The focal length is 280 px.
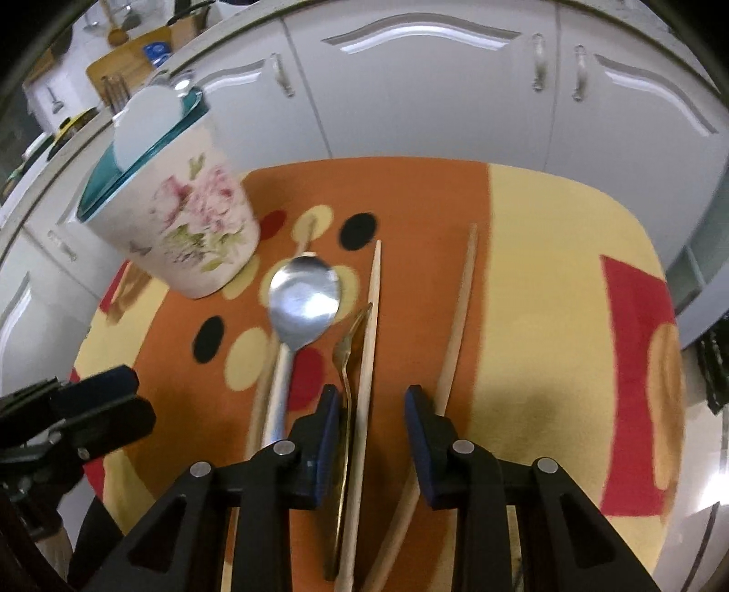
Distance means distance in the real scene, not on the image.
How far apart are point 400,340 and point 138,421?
0.131 meters

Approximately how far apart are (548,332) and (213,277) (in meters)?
0.217

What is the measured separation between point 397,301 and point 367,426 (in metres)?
0.069

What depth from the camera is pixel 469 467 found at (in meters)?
0.069

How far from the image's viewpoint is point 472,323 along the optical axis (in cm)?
13.9

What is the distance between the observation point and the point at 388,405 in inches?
5.04

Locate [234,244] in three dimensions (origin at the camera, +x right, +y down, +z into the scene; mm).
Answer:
(-94, -56, 178)

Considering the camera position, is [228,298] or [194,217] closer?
[194,217]

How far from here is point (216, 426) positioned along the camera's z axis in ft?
0.457

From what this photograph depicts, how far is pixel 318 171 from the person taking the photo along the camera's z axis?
24.2cm

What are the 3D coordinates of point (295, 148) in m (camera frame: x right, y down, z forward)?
(-0.160, -0.396, 0.531)

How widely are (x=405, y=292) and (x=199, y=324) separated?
147 mm

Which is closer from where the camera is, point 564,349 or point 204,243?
point 564,349

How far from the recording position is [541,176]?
185 mm

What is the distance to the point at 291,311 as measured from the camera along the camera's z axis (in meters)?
0.149

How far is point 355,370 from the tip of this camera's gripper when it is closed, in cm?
1.8

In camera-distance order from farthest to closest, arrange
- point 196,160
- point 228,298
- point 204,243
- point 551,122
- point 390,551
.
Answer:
point 551,122, point 228,298, point 204,243, point 196,160, point 390,551

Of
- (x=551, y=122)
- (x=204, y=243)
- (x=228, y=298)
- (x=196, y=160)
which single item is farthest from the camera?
(x=551, y=122)

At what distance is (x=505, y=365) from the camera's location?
124 mm

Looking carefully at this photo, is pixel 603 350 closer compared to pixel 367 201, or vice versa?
pixel 603 350

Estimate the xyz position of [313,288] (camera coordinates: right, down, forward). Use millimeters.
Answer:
(-29, -19, 151)

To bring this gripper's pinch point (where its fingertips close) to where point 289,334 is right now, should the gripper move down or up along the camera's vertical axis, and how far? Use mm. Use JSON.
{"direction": "up", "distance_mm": 31}

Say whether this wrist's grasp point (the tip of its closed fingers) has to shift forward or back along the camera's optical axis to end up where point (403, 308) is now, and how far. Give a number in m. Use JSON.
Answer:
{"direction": "forward", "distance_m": 0.022}

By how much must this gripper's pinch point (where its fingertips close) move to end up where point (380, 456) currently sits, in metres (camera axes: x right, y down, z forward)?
(0.005, 0.023, -0.012)

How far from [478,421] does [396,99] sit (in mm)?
508

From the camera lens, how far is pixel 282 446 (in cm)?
7.8

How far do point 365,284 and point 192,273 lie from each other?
0.120m
